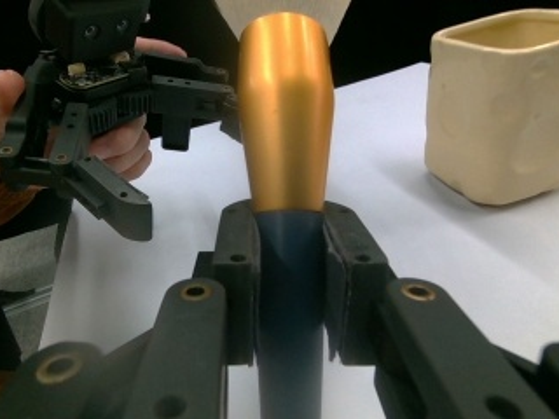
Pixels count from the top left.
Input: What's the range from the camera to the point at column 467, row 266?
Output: 234 mm.
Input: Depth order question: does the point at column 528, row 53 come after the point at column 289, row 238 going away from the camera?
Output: Yes.
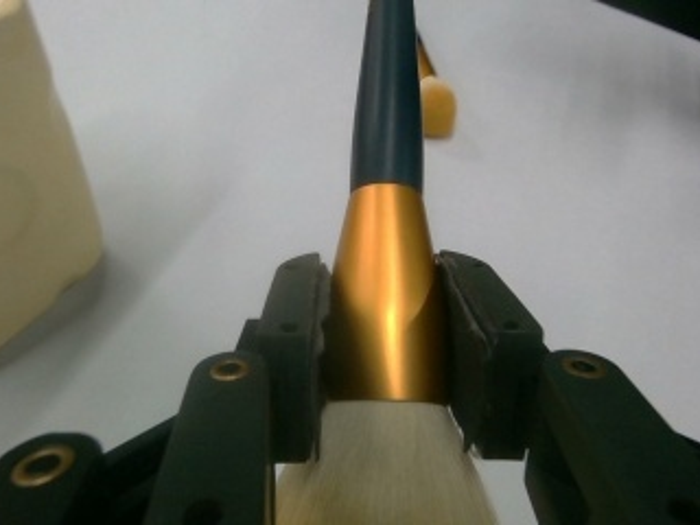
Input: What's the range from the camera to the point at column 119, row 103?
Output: 254 mm.
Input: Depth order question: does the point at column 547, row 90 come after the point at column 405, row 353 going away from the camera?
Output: Yes.
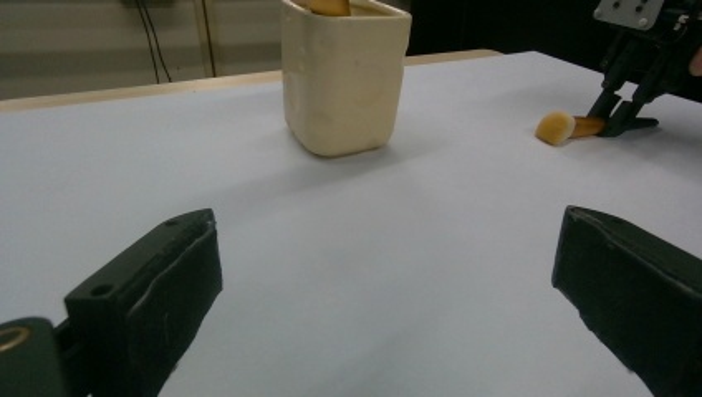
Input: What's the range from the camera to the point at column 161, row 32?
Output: 1236 mm.
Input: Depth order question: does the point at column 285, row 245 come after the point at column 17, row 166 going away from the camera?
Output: No.
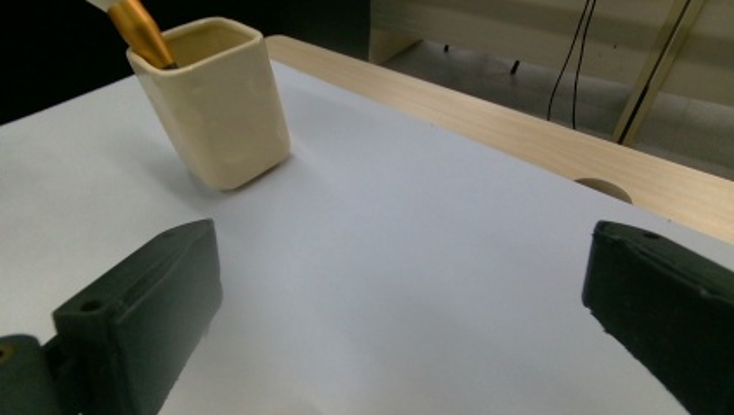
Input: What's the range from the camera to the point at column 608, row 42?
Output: 1135 mm.
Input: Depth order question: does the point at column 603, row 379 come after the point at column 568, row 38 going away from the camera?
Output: No.
